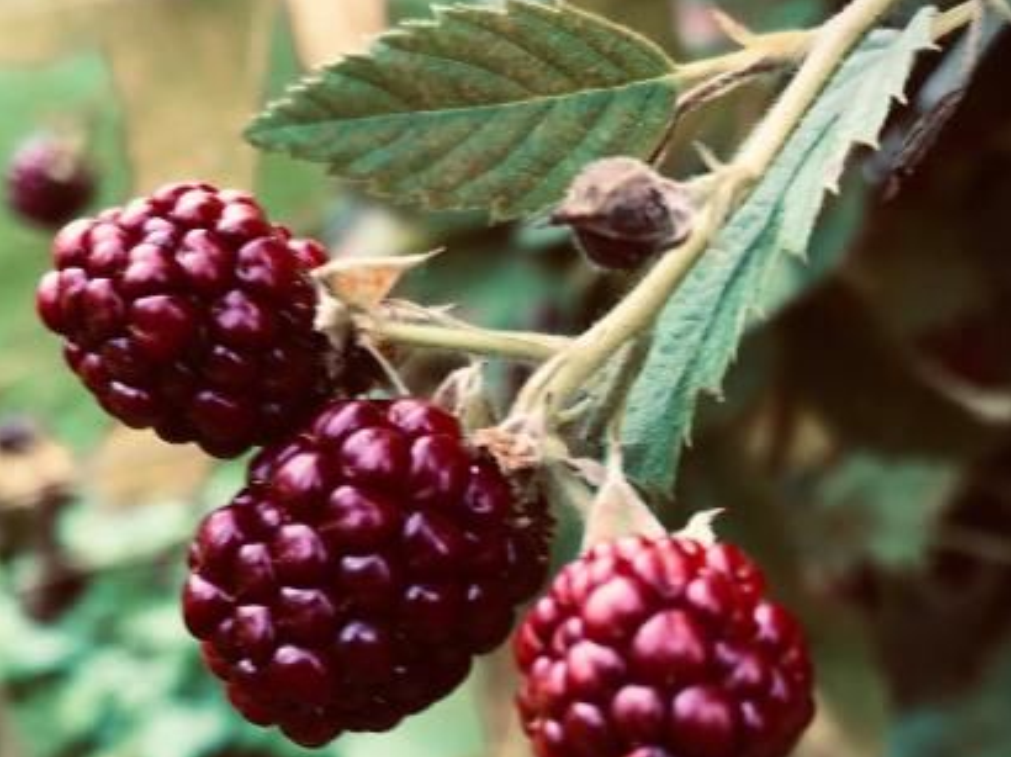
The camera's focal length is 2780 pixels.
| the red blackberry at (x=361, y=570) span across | 2.0 cm. |
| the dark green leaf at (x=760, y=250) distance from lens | 17.7 cm. |
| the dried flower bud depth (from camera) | 17.2 cm. |
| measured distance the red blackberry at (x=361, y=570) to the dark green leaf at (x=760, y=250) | 3.3 cm. |
